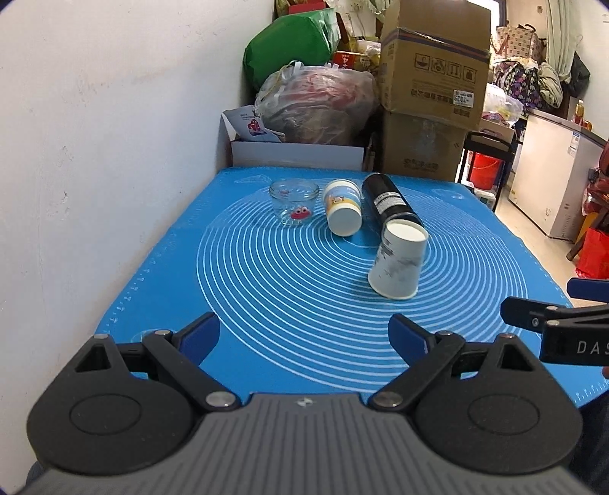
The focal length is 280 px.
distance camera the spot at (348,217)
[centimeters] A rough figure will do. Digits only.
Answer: 42
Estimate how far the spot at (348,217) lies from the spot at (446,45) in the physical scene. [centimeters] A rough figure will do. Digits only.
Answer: 52
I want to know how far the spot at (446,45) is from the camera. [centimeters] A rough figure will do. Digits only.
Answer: 49
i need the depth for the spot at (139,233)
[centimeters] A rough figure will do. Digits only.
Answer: 38
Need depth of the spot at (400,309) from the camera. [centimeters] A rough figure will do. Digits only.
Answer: 31
